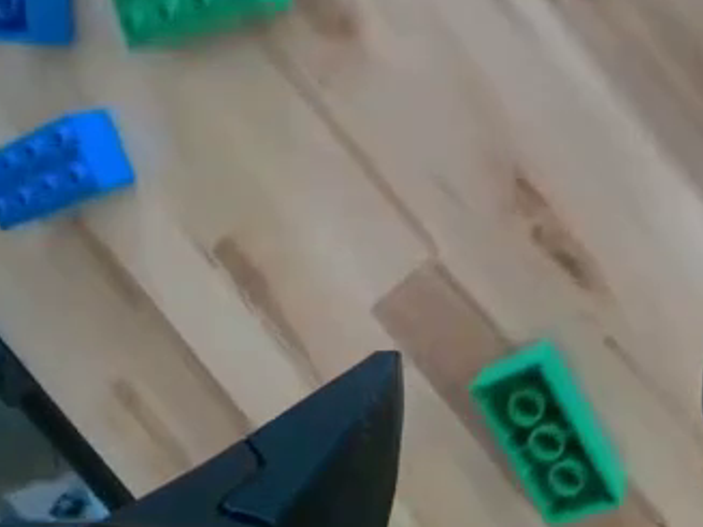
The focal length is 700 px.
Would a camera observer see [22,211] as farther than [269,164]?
Yes

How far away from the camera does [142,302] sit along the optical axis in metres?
0.350

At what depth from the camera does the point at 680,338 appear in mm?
240

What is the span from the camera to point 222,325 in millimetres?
333

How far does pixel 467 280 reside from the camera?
0.273 metres

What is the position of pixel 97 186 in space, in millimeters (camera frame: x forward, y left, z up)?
(317, 103, 32)

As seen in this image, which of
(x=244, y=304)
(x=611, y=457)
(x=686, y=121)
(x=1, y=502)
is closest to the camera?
(x=686, y=121)

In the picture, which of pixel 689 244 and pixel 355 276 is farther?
pixel 355 276

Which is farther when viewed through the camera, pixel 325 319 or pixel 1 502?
pixel 1 502

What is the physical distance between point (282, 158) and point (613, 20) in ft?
0.462

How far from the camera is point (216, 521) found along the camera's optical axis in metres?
0.062

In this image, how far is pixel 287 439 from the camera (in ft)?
0.254

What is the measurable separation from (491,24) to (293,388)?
0.589 ft

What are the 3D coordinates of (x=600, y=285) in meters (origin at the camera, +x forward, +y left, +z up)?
(0.248, -0.093, -0.008)

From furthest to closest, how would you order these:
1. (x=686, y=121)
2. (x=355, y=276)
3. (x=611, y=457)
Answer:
1. (x=355, y=276)
2. (x=611, y=457)
3. (x=686, y=121)

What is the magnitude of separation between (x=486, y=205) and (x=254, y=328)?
12.4 cm

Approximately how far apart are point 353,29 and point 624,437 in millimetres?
189

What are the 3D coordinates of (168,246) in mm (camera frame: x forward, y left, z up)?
(334, 79, 8)

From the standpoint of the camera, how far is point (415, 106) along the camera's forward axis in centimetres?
26.2

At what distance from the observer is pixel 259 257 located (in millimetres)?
313

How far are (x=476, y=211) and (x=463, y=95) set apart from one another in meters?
0.044

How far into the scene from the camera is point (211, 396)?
348 mm
